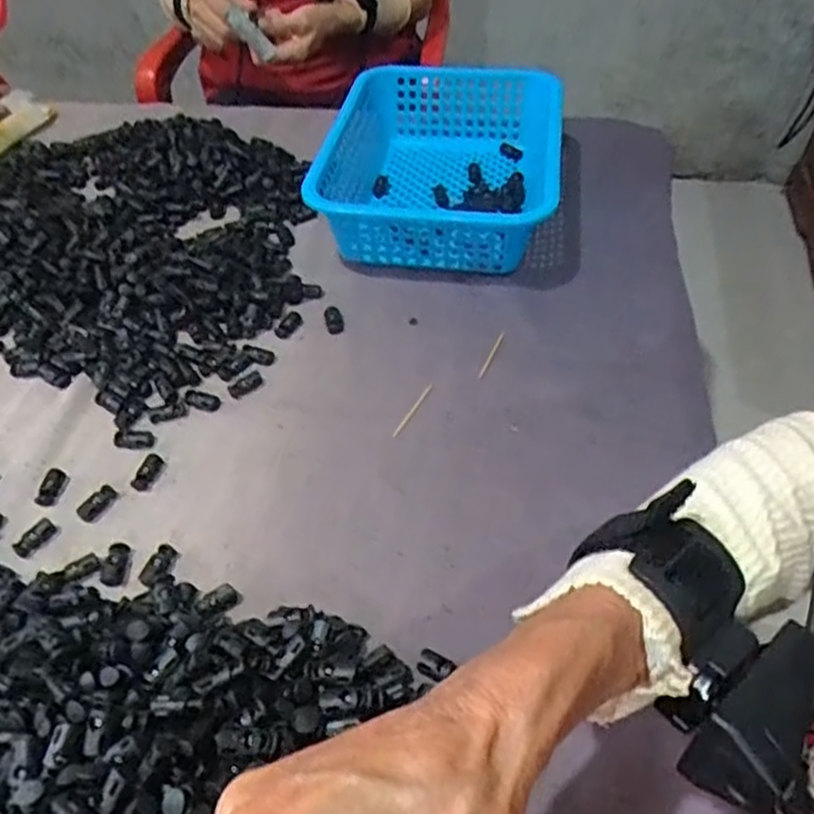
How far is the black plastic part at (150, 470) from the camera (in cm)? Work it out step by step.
Opposite edges: (160, 456), (136, 490)
Physical span ~ 3.0 cm
Apparent span = sqrt((160 - 136)**2 + (490 - 456)**2) = 42 px
Focal length ~ 720 px
Distance from the camera = focal length * physical span / apparent span = 720 * 3.0 / 42 = 51.4 cm
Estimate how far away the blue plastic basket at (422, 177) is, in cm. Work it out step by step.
Opposite edges: (300, 188), (560, 188)
Physical span ~ 25.7 cm
Apparent span = 560 - 300 = 260 px
Distance from the camera = focal length * physical span / apparent span = 720 * 25.7 / 260 = 71.2 cm
